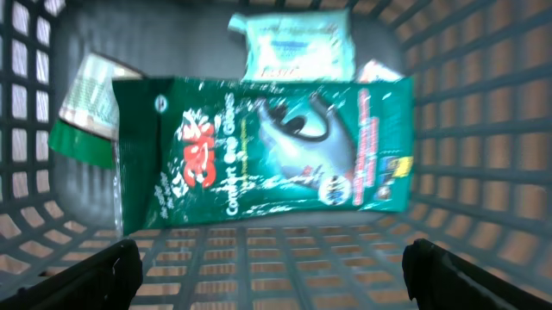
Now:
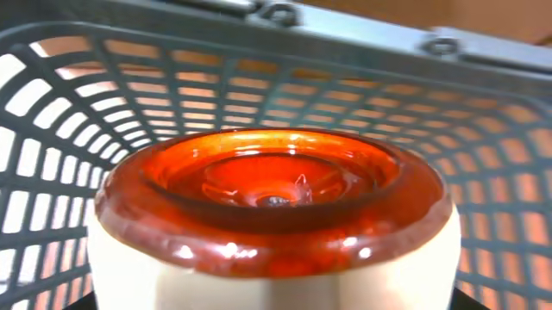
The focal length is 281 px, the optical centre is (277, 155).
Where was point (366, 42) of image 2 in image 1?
out of view
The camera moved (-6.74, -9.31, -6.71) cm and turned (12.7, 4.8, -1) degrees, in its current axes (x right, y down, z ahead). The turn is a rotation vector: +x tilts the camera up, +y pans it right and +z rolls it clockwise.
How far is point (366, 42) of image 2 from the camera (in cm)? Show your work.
Match in image 1: out of view, so can't triangulate
Depth by eye ≈ 15.3 cm
